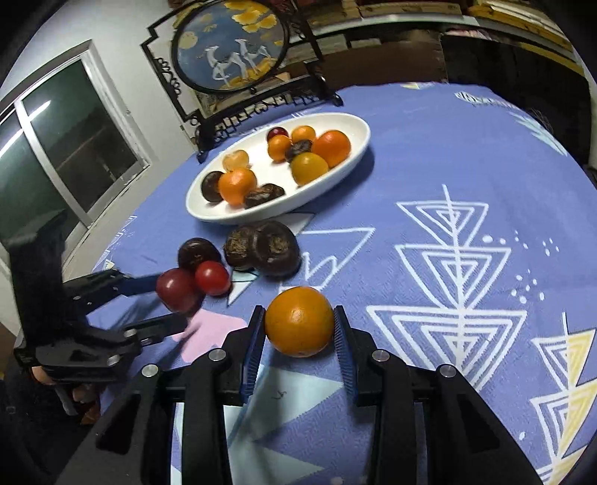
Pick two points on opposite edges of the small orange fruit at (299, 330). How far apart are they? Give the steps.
Real span ≈ 3.7 cm
Opposite edges: (297, 286), (301, 357)
Span in pixels = √((301 − 297)² + (357 − 286)²) = 71 px
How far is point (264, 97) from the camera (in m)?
0.49
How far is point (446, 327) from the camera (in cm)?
10.7
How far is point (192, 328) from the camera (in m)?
0.17
